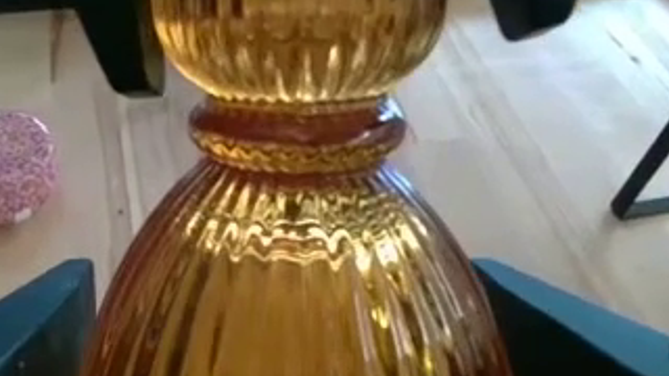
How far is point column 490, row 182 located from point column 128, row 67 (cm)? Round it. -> My estimate is 39 centimetres.
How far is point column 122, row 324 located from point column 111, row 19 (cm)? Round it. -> My estimate is 3 centimetres.
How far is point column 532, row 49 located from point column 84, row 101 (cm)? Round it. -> My estimate is 33 centimetres.
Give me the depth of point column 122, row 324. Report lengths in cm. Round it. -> Point column 122, row 324 sits about 8 centimetres away.
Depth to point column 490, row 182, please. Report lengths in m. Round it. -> Point column 490, row 182 sits about 0.44 metres away.
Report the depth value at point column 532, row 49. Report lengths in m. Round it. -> About 0.53 metres from the camera.
